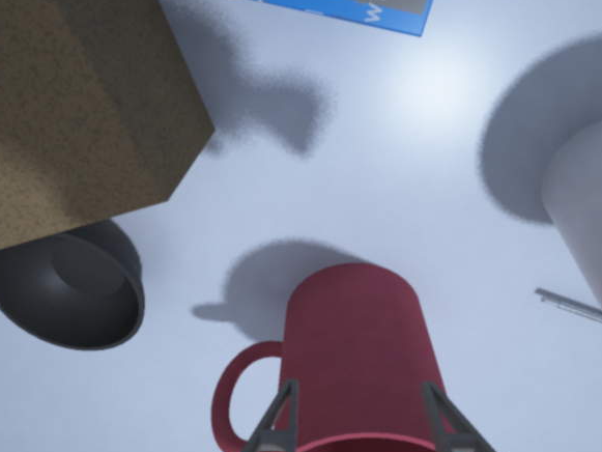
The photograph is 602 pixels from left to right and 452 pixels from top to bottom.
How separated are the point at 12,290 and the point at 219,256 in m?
0.12

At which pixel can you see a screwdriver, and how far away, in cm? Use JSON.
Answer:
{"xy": [575, 310], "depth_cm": 25.2}

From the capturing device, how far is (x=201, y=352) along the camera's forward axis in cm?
29.9

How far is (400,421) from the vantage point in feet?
0.54

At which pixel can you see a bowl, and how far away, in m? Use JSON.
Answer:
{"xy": [68, 289], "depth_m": 0.265}

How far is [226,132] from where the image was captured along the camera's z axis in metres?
0.21

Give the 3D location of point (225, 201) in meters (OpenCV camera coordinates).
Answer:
(-0.042, -0.014, 0.233)

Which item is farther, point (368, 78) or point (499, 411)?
point (499, 411)

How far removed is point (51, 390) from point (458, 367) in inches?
12.32

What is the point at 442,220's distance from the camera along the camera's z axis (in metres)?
0.23

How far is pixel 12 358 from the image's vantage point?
12.22 inches

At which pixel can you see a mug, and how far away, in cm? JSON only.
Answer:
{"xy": [348, 378], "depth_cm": 18.1}

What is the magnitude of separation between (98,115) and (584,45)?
202 millimetres

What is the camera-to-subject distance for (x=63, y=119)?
5.14 inches

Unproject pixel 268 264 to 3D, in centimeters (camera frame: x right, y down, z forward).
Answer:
(-2.0, 2.4, 25.5)

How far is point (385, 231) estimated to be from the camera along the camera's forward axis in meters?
0.24

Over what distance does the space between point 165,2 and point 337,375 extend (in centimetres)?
18.1

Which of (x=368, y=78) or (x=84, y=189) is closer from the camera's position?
(x=84, y=189)

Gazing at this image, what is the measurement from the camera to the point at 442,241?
0.24 m

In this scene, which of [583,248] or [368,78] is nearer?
[583,248]
